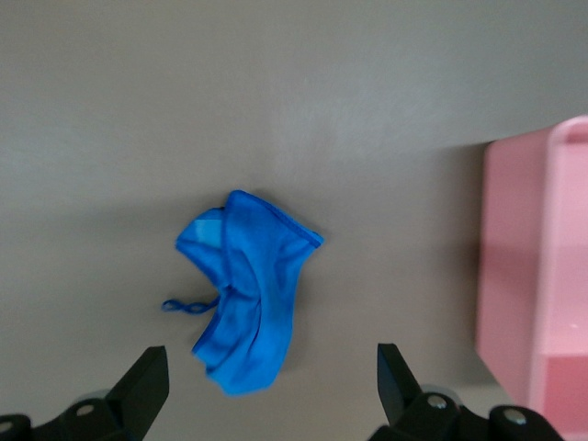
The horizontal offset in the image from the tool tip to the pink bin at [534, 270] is 18.5cm to the right.
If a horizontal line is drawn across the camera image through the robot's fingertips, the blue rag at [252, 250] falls above it.
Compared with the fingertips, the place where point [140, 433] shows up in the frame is lower.
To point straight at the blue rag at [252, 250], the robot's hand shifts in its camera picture up.
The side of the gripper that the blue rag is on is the left.
